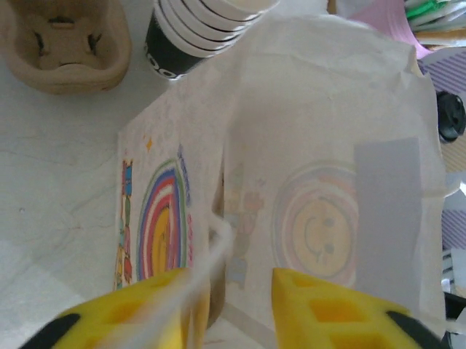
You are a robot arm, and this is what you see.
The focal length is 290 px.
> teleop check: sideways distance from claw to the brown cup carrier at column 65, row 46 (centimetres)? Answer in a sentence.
The TCP must translate sideways to align with the brown cup carrier at column 65, row 46, by 16.2 cm to the left.
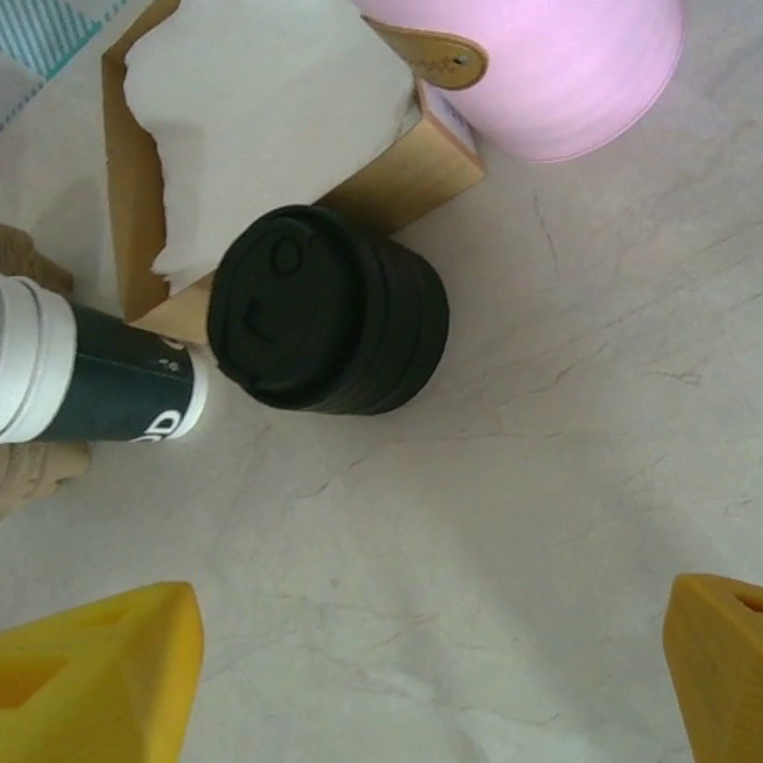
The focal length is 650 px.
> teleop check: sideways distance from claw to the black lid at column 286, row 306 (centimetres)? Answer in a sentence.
The TCP must translate sideways to align with the black lid at column 286, row 306, by 5.7 cm to the left.
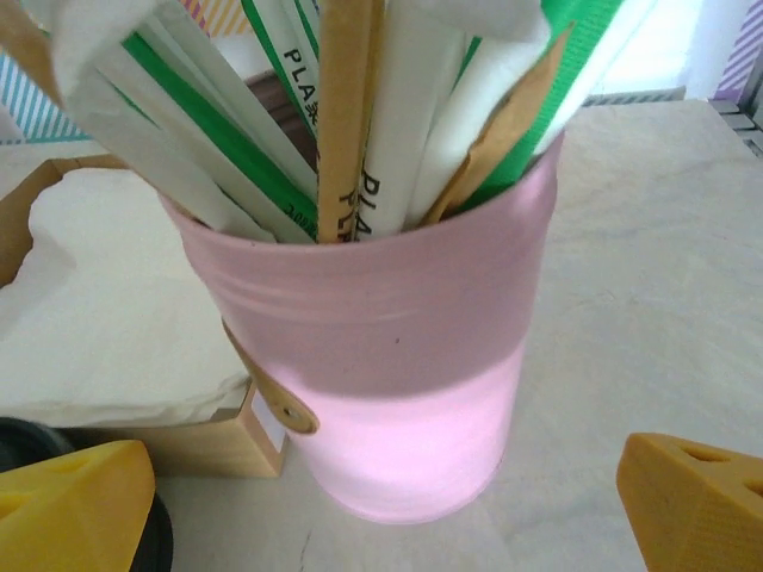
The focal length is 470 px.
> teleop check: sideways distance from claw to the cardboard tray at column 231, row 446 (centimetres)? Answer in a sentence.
The TCP must translate sideways to align with the cardboard tray at column 231, row 446, by 6.2 cm to the left.
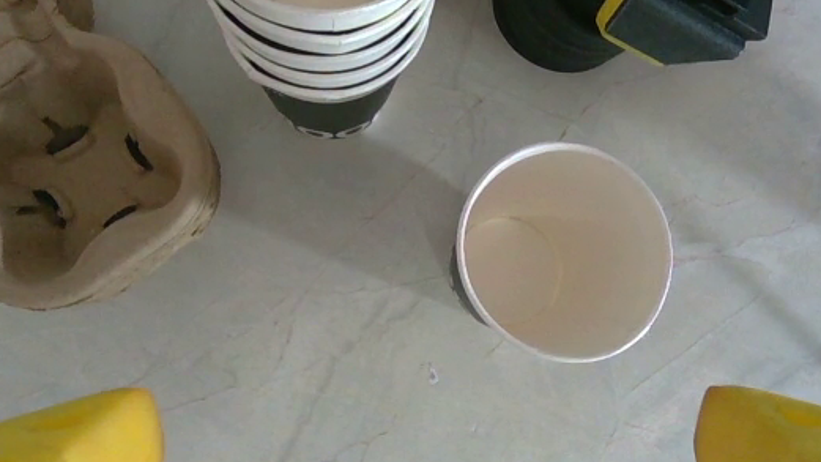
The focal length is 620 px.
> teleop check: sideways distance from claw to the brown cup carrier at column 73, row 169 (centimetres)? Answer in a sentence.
The TCP must translate sideways to align with the brown cup carrier at column 73, row 169, by 16.9 cm to the left.
